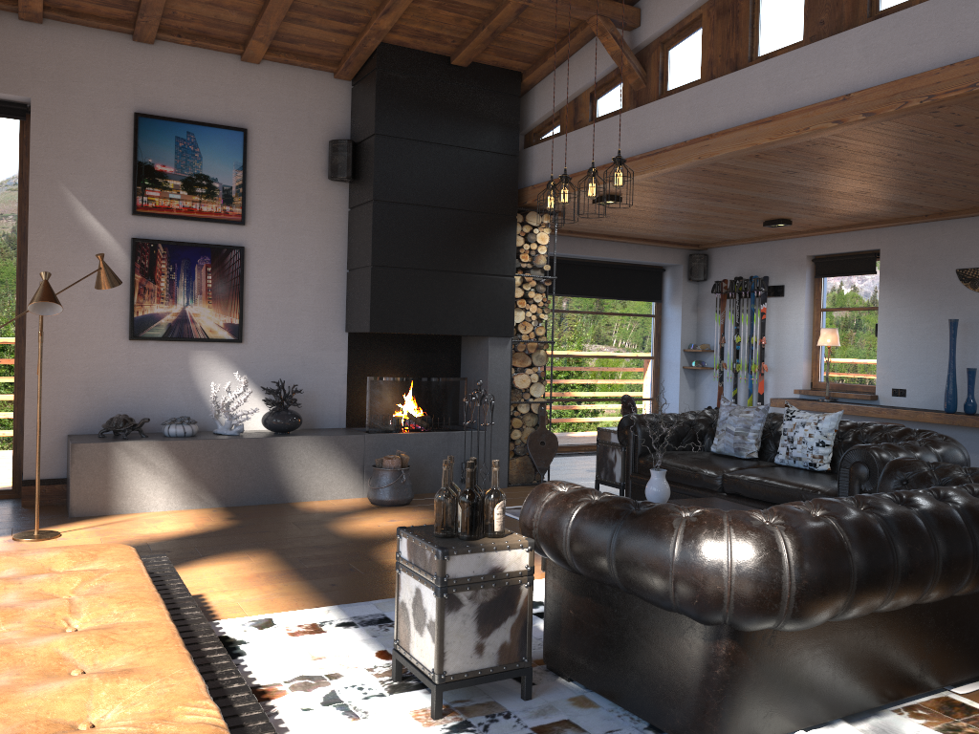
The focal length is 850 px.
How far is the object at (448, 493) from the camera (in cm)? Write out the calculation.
Opposite edges: (449, 459), (443, 537)
Actual size ≈ 29.2 cm
Size in pixels = √((449 - 443)² + (537 - 459)²) = 78 px
Depth = focal length × actual size / size in pixels = 850 × 29.2 / 78 = 318.2 cm
